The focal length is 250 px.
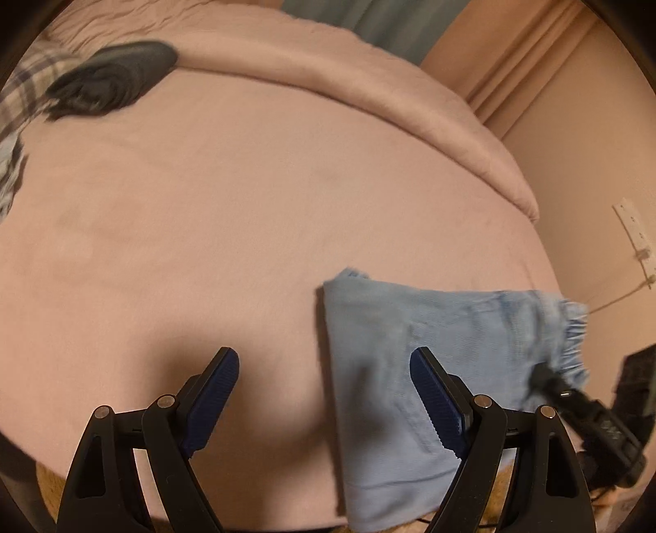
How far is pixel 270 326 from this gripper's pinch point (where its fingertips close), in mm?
62

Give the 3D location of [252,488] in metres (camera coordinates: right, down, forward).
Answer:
(-0.048, 0.128, 0.123)

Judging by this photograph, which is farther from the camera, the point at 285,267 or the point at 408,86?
the point at 408,86

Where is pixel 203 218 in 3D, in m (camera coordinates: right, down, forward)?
(-0.101, -0.055, 0.190)

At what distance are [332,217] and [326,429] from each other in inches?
7.42

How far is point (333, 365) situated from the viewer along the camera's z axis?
17.1 cm

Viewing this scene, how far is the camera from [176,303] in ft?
0.507

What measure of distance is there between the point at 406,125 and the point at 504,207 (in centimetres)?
35.6

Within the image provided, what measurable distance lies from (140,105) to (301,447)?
16.69 inches

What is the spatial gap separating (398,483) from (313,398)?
0.091 m

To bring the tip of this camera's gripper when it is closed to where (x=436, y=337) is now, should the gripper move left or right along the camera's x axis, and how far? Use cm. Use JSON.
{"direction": "right", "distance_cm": 8.7}

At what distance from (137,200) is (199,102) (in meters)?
0.200

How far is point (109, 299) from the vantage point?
0.432 feet

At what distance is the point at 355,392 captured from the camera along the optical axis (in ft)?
0.523

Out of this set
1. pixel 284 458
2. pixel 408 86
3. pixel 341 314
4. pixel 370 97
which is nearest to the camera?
pixel 284 458

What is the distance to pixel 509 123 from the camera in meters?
0.986

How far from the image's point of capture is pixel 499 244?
42.0cm

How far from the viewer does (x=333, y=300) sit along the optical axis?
0.614ft

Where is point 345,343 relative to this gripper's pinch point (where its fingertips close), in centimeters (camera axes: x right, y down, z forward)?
(1.3, 0.4, 4.3)

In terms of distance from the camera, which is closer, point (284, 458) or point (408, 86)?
point (284, 458)

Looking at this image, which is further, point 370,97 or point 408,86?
point 408,86

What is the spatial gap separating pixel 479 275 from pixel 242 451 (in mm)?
358

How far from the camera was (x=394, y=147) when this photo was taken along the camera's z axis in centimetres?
39.5

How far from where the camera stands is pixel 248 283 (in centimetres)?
18.4

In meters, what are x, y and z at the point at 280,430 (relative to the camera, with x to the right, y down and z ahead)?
(-0.030, 0.093, 0.149)

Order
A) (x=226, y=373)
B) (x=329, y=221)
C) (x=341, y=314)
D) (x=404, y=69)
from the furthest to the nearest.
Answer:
(x=404, y=69), (x=329, y=221), (x=341, y=314), (x=226, y=373)

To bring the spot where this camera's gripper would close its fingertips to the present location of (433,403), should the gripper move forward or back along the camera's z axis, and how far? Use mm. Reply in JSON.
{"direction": "back", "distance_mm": 46}
